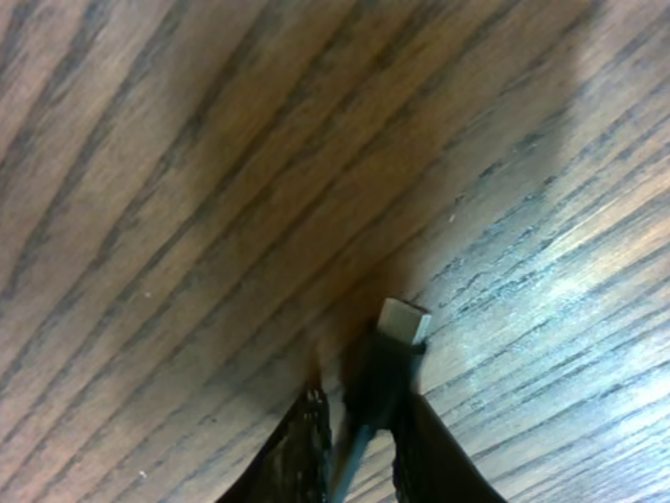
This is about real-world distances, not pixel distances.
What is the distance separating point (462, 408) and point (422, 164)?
0.055 meters

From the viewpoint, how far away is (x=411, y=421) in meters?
0.080

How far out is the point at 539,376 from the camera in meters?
0.091

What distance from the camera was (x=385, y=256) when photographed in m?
0.082

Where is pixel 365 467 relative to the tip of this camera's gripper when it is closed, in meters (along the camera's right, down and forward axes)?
(-0.001, 0.016, 0.010)

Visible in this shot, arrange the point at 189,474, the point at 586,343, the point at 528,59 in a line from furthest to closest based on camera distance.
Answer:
the point at 189,474
the point at 586,343
the point at 528,59

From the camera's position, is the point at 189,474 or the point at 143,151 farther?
the point at 189,474

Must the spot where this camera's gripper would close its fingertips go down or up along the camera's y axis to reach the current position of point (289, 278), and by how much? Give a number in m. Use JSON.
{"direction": "up", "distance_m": 0.029}

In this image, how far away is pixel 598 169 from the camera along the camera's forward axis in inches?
2.86

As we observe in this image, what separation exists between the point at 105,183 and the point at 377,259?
0.158 feet

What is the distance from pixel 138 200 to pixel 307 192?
0.029 metres

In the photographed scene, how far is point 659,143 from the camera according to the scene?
70 millimetres

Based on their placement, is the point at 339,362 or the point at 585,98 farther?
the point at 339,362

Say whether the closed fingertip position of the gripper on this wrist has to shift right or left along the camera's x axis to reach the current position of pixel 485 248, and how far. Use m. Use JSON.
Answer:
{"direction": "right", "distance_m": 0.019}

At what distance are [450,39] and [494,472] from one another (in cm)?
9.4

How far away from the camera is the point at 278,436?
0.073m

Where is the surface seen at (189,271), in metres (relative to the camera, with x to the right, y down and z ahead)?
(-0.027, 0.004, 0.086)

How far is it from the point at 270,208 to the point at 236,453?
0.197 feet

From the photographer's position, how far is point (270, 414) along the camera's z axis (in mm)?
99

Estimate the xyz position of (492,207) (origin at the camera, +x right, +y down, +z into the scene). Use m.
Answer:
(0.028, -0.008, 0.077)

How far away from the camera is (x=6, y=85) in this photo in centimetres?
7.4

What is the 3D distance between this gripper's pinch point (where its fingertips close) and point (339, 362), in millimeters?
14

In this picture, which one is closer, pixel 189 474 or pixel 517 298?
pixel 517 298

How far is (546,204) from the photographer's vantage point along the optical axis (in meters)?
0.076

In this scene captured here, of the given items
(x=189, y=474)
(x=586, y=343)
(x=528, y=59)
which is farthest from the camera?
(x=189, y=474)

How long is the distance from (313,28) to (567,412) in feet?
0.300

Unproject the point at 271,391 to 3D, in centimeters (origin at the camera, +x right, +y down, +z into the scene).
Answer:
(-1.3, 3.0, 9.7)
